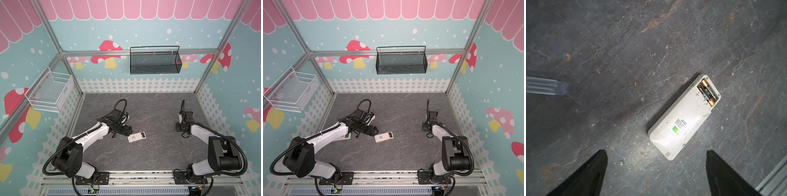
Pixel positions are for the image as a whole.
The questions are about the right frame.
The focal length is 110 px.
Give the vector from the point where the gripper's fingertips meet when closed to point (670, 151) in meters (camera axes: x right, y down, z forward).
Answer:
(0.024, 0.026, 0.073)

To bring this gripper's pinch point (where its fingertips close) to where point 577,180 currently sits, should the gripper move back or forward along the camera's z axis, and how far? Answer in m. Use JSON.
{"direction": "back", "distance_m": 0.032}

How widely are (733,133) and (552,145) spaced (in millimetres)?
302

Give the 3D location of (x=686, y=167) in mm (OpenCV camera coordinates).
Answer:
(53, 114, 198)

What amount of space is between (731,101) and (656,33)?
18.6 centimetres

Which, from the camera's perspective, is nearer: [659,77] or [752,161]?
[659,77]

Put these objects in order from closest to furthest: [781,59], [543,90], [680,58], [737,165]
[543,90]
[680,58]
[737,165]
[781,59]

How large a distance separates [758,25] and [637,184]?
1.223ft

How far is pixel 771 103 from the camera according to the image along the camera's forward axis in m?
0.253

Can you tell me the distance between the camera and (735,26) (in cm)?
21.6

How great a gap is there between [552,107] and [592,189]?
4.61 inches

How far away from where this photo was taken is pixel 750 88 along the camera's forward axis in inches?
9.20

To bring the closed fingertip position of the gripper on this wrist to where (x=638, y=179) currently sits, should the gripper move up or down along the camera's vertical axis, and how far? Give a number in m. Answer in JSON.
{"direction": "down", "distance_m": 0.071}

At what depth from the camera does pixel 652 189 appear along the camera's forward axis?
0.181 m

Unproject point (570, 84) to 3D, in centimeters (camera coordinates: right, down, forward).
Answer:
(-11.5, -1.7, 14.4)

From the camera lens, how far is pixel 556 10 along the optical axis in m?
0.135

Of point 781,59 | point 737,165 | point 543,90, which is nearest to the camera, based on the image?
point 543,90

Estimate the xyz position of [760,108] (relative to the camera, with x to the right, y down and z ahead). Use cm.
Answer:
(22.7, 2.2, 24.3)

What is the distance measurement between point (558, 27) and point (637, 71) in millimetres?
112

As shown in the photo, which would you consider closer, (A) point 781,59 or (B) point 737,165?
(B) point 737,165

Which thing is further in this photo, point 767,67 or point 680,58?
point 767,67

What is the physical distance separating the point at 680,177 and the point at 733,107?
0.159 meters

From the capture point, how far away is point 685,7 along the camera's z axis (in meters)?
0.184

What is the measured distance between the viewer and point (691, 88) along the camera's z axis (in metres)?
0.178

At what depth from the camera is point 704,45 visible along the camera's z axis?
19.8 centimetres

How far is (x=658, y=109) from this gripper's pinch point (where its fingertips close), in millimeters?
90

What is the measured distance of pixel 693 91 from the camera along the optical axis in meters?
0.176
